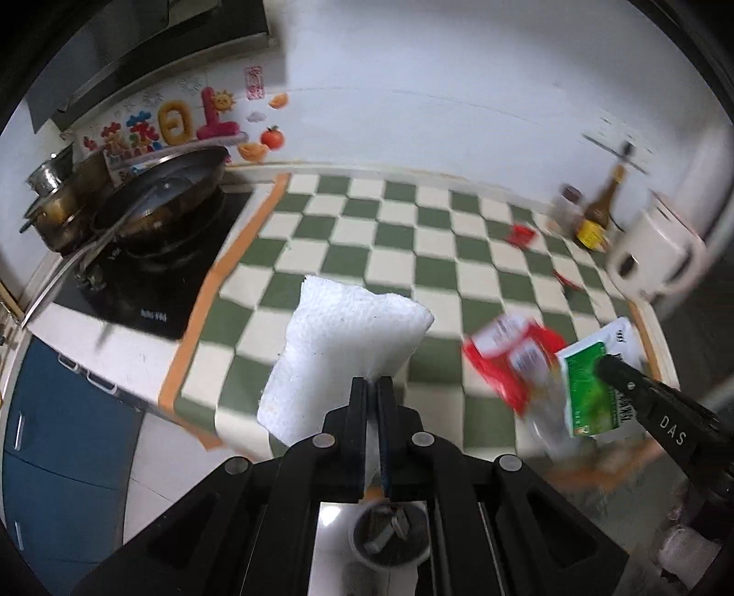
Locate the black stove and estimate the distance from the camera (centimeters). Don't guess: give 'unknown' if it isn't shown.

152,256, 38.7 cm

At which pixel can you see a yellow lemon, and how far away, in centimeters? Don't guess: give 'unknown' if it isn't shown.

unknown

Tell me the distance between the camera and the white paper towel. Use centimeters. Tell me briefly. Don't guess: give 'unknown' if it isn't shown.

About 14.2 cm from the camera.

